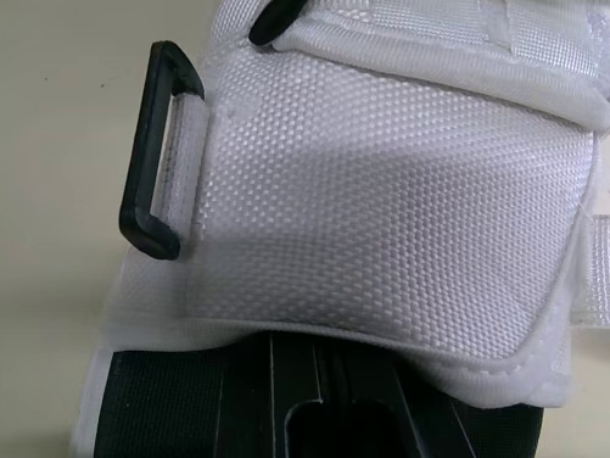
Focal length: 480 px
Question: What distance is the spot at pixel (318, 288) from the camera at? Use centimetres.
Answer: Maybe 7.0 cm.

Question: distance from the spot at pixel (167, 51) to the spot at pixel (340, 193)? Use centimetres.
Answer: My estimate is 3.5 cm.

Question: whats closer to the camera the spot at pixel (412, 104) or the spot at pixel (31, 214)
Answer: The spot at pixel (412, 104) is closer to the camera.

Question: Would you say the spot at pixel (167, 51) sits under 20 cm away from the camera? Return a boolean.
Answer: true

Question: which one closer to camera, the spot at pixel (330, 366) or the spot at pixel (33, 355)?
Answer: Looks like the spot at pixel (330, 366).

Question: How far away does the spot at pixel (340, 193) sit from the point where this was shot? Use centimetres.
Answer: 7.4 cm.

